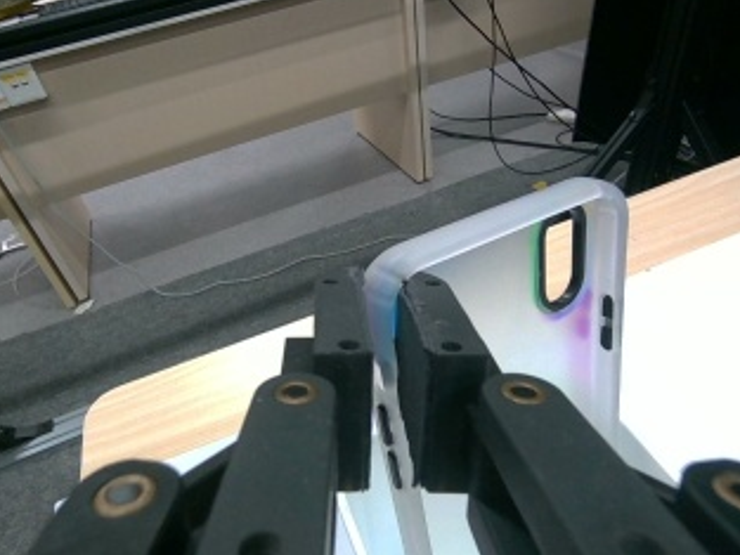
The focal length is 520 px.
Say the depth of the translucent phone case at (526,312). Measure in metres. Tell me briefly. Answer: I'd estimate 0.14 meters.
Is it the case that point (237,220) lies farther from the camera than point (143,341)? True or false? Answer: True.
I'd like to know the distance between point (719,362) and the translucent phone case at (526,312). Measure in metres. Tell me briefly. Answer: Around 0.24 meters.
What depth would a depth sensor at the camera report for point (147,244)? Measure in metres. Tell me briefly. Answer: Maybe 1.71 meters.
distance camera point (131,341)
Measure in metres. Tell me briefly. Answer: Depth: 1.34 meters.
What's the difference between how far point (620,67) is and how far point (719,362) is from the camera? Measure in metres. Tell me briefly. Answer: Roughly 0.99 meters farther from the camera.
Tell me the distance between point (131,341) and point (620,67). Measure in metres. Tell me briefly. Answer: Best guess: 1.44 meters.
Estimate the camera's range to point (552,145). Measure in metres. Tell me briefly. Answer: Its depth is about 1.82 meters.
